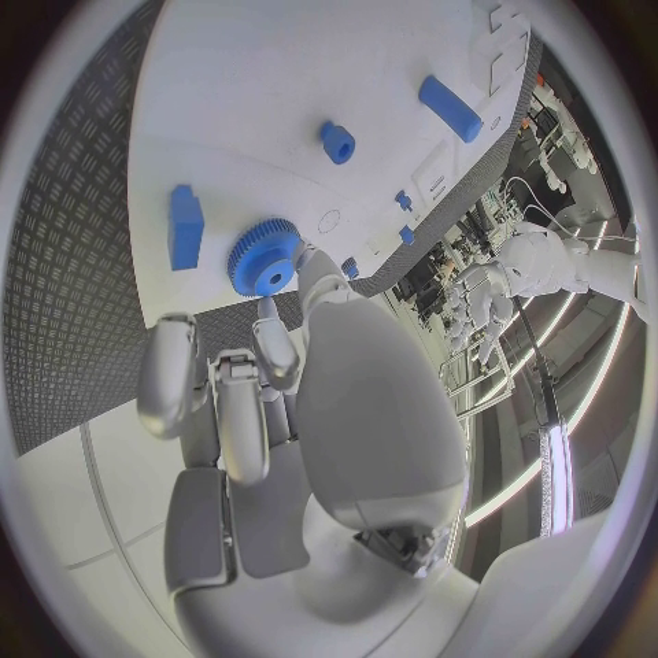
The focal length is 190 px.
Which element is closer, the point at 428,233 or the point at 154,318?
the point at 154,318

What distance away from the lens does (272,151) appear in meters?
0.08

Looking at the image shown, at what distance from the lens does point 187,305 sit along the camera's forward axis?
126 mm

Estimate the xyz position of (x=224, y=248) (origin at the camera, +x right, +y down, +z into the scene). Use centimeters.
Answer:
(-6.6, -4.4, 11.1)

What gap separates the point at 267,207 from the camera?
10.7 centimetres

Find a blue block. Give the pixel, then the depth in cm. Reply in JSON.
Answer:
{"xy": [185, 226], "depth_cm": 5.5}

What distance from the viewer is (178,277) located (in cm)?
10.3

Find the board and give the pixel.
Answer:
(273,98)

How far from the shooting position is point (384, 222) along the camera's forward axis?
22.1 centimetres

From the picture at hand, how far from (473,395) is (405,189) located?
3.45 meters

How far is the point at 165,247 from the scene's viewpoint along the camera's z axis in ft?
0.26

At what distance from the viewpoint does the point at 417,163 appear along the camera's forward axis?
147 mm

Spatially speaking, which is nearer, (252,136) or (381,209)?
(252,136)

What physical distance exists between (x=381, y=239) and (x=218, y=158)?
0.24 metres

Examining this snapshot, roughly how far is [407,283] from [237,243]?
6.306 ft

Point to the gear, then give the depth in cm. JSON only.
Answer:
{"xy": [265, 257], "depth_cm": 12.0}

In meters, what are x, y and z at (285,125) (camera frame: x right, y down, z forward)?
(-0.018, -0.079, 0.069)

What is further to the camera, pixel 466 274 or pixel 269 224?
pixel 466 274

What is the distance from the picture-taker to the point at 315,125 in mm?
76
